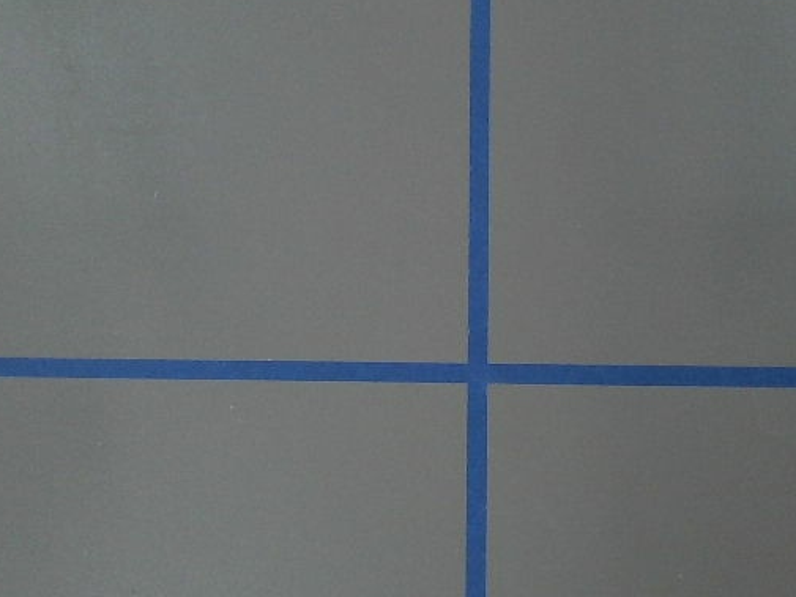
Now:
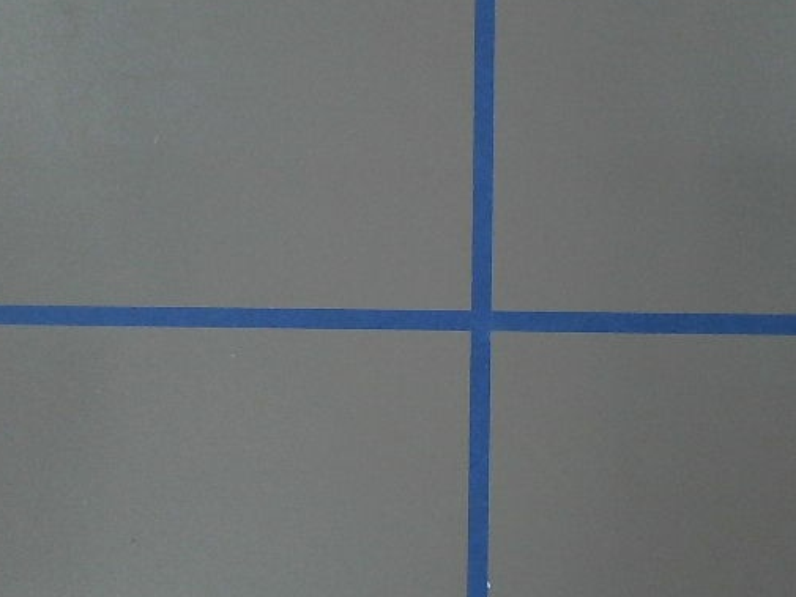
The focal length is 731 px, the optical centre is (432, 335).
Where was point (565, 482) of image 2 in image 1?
[562, 535]
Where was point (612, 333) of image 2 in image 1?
[608, 385]
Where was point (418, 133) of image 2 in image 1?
[414, 186]
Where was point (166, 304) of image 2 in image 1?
[165, 357]
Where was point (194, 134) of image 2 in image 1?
[193, 188]
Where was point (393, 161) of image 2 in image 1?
[389, 214]
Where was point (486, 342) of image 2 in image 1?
[483, 394]
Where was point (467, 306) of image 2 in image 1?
[463, 359]
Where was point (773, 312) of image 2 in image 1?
[769, 364]
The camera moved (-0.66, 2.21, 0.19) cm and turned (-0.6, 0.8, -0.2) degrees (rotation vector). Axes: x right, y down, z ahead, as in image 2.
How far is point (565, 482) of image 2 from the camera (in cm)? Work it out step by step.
Match in image 1: (562, 535)
Lens distortion: small
Corrected for the turn = (562, 535) rotated by (0.6, -0.8, 0.2) degrees = (550, 527)
Parallax in y = 527 - 482 = 45 px
Pixels from centre = 527 - 335 = 192 px
Depth = (focal length * move down - pixels from centre * move ahead) / parallax = (731 * 2.21 - 192 * 0.19) / 45 = (1615.51 - 36.48) / 45 = 1579.03 / 45 = 35.1 cm
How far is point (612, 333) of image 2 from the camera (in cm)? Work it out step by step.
Match in image 1: (608, 385)
Lens distortion: small
Corrected for the turn = (608, 385) rotated by (0.6, -0.8, 0.2) degrees = (597, 378)
Parallax in y = 378 - 333 = 45 px
Pixels from centre = 378 - 335 = 43 px
Depth = (focal length * move down - pixels from centre * move ahead) / parallax = (731 * 2.21 - 43 * 0.19) / 45 = (1615.51 - 8.17) / 45 = 1607.34 / 45 = 35.7 cm
